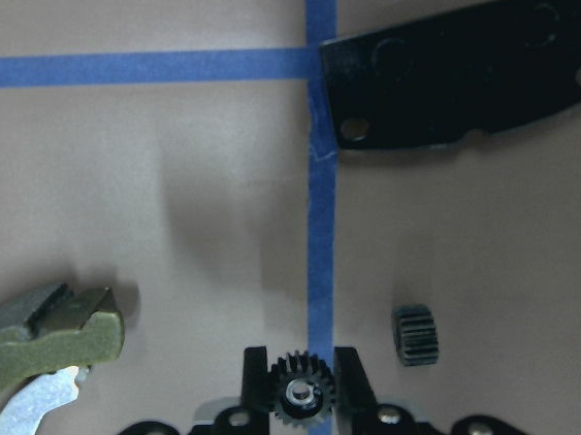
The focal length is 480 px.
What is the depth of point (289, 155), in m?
0.17
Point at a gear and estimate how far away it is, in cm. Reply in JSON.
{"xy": [302, 378], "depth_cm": 13.8}
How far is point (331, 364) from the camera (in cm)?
19.3
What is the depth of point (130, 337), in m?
0.19
